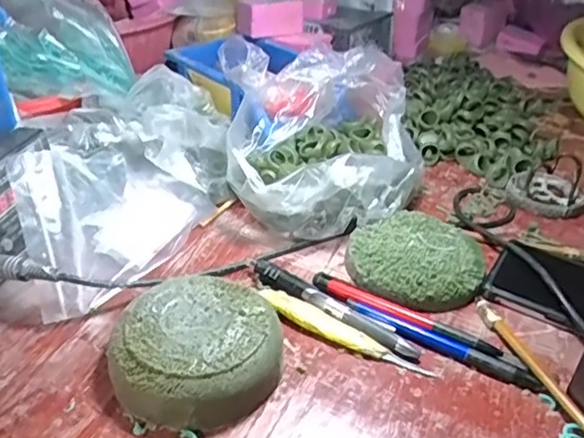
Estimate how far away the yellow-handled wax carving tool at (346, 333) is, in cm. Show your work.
Opposite edges: (265, 287), (428, 376)
Physical size across the line of sight ≈ 12.8 cm
Apparent size = √((428 − 265)² + (376 − 287)²) = 186 px
Focal length ≈ 600 px
Distance from the camera = focal length × physical size / apparent size = 600 × 12.8 / 186 = 41.3 cm
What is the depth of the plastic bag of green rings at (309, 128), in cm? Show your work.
Opposite edges: (226, 151), (420, 151)
Physical size across the line of sight ≈ 17.9 cm
Apparent size = 420 − 226 = 194 px
Distance from the camera = focal length × physical size / apparent size = 600 × 17.9 / 194 = 55.4 cm
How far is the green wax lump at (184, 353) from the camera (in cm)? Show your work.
Opposite edges: (106, 353), (282, 353)
Physical size across the line of sight ≈ 11.0 cm
Apparent size = 282 − 106 = 176 px
Distance from the camera = focal length × physical size / apparent size = 600 × 11.0 / 176 = 37.5 cm
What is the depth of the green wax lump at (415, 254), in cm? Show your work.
Opposite edges: (344, 260), (486, 260)
Physical size across the line of sight ≈ 11.2 cm
Apparent size = 486 − 344 = 142 px
Distance from the camera = focal length × physical size / apparent size = 600 × 11.2 / 142 = 47.3 cm
